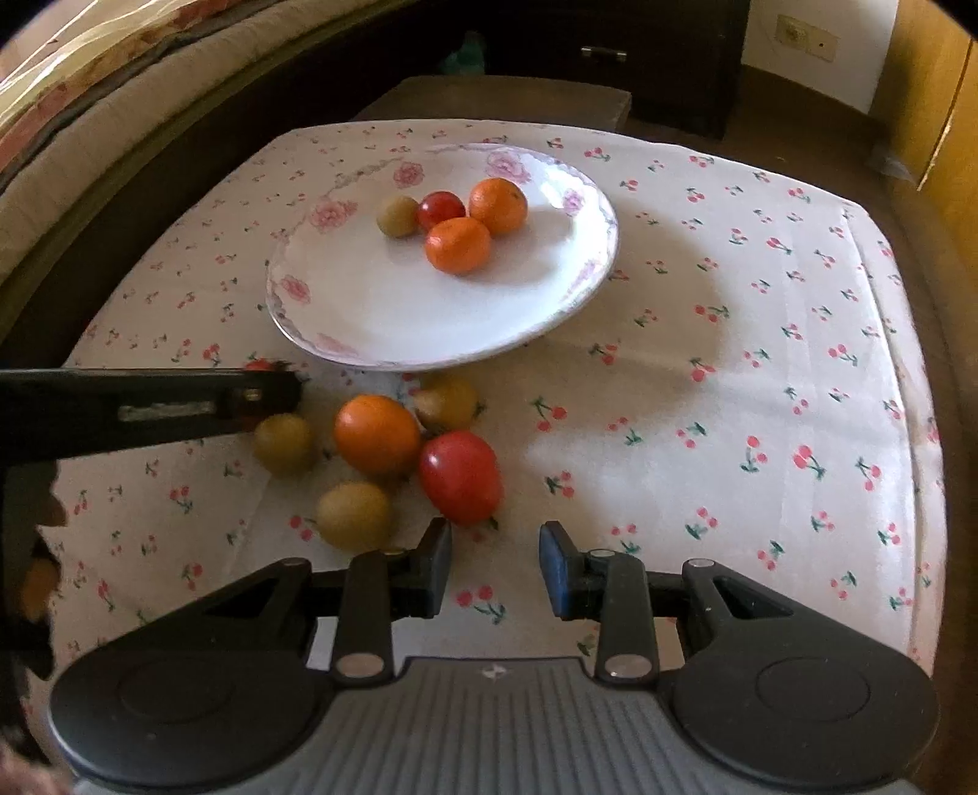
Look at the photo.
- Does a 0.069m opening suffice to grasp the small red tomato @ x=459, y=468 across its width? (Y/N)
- Y
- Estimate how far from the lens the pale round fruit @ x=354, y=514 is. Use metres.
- roughly 0.162m
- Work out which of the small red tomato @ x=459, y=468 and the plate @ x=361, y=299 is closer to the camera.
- the small red tomato
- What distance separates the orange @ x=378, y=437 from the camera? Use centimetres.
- roughly 17.0cm
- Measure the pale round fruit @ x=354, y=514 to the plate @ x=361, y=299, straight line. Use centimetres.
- roughly 12.5cm
